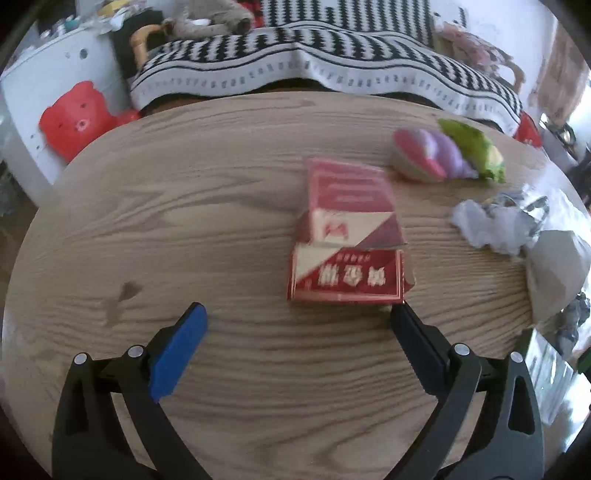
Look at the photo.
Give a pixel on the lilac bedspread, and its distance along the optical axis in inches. Not in view
Range to the round wooden table @ 184,221? In inches, please. 6.0
Note to self: check how much farther the point at 234,108 is from the camera than the point at 164,333. In inches, please. 6.7
